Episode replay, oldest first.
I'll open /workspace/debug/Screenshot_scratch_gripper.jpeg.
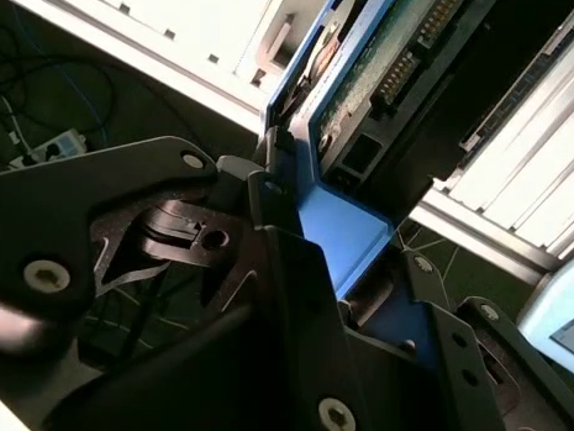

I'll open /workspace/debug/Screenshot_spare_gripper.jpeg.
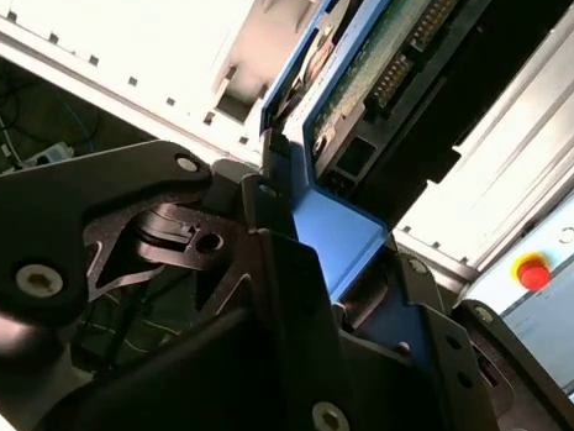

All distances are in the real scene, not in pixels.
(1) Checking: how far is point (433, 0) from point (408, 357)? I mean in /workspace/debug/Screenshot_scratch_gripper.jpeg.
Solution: About 0.082 m
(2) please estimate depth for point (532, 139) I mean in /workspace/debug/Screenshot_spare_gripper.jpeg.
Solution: About 0.480 m
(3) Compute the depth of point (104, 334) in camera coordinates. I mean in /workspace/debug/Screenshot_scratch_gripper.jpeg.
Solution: About 1.650 m
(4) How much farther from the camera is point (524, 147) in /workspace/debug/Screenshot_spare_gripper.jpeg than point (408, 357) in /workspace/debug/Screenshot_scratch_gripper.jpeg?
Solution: 0.389 m
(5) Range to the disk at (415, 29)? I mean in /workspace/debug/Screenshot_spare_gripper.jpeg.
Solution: About 0.120 m
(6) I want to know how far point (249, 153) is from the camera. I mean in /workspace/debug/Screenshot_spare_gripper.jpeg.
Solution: About 0.494 m
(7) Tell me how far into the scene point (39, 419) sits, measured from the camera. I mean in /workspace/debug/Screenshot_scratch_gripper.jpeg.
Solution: About 0.061 m
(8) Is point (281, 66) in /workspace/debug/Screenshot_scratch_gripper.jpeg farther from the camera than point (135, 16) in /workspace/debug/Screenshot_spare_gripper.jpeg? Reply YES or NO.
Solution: NO
